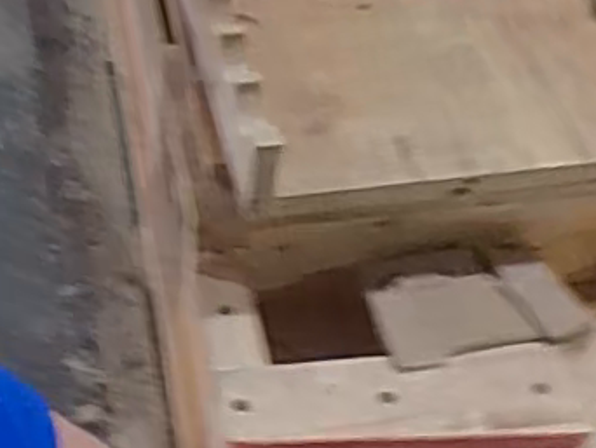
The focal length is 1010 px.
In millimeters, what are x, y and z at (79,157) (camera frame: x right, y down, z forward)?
(-196, -59, 898)

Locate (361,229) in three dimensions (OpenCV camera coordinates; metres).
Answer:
(0.046, 0.004, 0.746)

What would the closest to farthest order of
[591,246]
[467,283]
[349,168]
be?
[349,168]
[467,283]
[591,246]

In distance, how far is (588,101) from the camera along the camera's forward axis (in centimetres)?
74.9

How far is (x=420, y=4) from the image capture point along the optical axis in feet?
2.695

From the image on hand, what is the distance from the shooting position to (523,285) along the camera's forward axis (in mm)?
763

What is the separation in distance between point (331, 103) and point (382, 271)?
0.144 meters

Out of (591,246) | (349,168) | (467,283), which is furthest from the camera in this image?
(591,246)

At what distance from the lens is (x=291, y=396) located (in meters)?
0.687

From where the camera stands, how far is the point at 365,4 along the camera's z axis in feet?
2.654

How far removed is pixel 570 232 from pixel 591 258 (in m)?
0.050

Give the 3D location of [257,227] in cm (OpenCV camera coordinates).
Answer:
(-2.8, 0.2, 67.7)

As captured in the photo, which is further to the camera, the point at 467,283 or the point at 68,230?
the point at 68,230

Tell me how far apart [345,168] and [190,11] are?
174 mm

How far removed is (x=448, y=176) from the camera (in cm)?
70.3

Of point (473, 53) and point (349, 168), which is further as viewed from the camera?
point (473, 53)

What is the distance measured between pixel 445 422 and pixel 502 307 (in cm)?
11.0

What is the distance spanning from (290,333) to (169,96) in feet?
0.693

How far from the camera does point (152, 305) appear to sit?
31.35 inches

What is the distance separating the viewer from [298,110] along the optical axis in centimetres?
70.3

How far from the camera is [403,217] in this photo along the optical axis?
2.478 feet

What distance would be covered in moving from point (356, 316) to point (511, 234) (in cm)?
13.2

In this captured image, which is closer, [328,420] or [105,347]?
[328,420]
